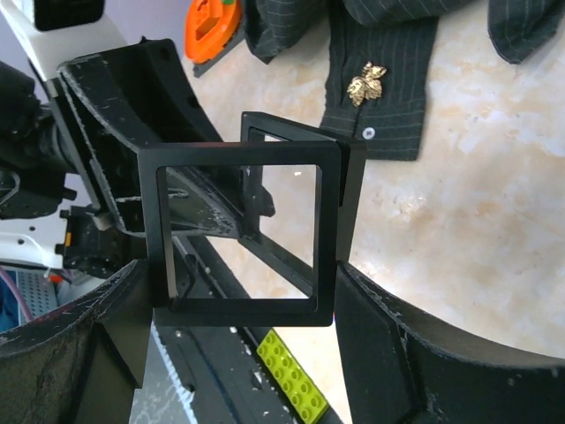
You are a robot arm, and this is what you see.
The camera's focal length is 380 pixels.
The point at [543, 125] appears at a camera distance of 280 millimetres.
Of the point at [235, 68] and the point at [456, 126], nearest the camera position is the point at [456, 126].
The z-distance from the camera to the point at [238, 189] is 146 millimetres.
